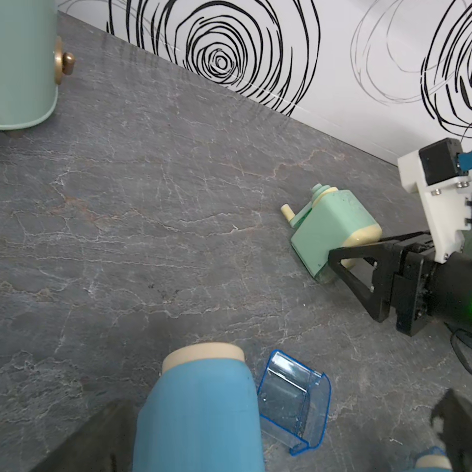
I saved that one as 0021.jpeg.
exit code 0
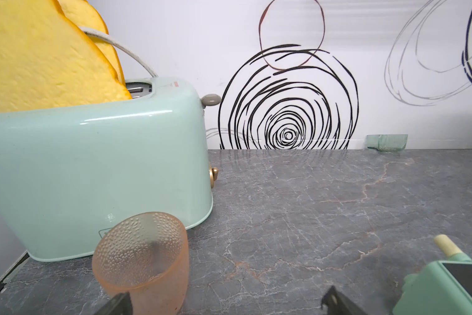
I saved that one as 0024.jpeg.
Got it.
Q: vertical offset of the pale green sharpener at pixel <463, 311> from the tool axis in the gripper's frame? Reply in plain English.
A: Estimate: 4.1 cm down.
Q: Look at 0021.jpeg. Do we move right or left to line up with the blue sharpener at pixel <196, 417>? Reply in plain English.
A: left
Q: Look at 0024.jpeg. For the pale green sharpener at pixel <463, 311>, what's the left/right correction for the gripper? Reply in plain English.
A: 15.2 cm to the right to line up with the pale green sharpener at pixel <463, 311>.
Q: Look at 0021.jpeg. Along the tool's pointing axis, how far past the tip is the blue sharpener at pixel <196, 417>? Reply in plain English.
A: 4.2 cm from the fingertips.
